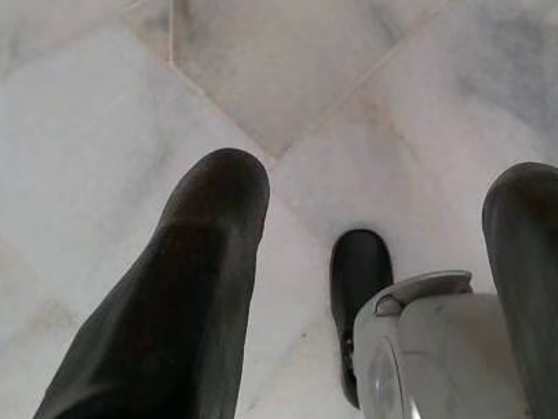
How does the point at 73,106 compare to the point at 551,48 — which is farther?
the point at 73,106

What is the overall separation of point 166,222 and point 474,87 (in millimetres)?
623

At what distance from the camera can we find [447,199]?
0.640 metres

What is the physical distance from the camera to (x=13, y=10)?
27.64 inches

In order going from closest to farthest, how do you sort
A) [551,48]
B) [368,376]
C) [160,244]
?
1. [160,244]
2. [368,376]
3. [551,48]

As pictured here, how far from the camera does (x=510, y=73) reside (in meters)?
0.632

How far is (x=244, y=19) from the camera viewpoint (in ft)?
2.183

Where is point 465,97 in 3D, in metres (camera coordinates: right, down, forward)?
(0.218, -0.132, 0.638)

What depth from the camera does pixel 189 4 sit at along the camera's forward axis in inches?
26.50

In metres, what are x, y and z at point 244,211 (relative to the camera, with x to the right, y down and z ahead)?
(-0.005, 0.000, 0.091)

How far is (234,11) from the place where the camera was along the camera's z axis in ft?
2.188

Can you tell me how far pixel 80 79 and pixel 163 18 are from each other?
0.123 m

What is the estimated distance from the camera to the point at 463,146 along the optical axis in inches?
25.13

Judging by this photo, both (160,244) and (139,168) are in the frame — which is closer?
(160,244)

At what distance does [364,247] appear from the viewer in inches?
24.87

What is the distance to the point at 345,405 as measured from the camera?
25.60 inches

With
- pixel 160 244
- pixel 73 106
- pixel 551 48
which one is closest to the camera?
pixel 160 244

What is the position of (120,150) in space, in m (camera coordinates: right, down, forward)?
(-0.188, -0.071, 0.685)

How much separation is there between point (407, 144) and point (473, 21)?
0.552 ft

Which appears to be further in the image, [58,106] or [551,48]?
[58,106]

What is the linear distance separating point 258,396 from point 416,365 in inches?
16.91

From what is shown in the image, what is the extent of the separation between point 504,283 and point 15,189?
27.68 inches

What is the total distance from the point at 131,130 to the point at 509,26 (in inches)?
18.37
